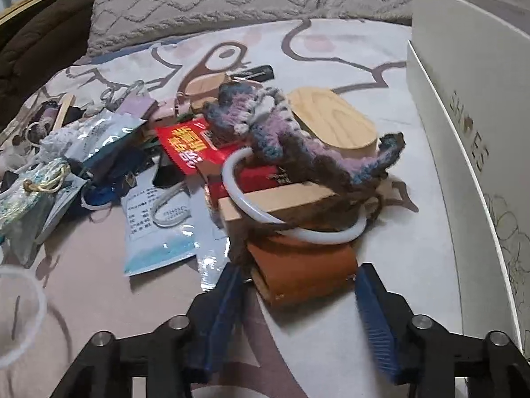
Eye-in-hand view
To make the wooden block @ (323,111)'s bounding box enclose the red packet @ (190,143) as well, do you extend it on the left or right side?
a. left
b. right
a
Would the left-right distance between the wooden block @ (323,111) and the red packet @ (190,143) start shrinking if the wooden block @ (323,111) rolled toward the left of the picture?
a. yes
b. no
a
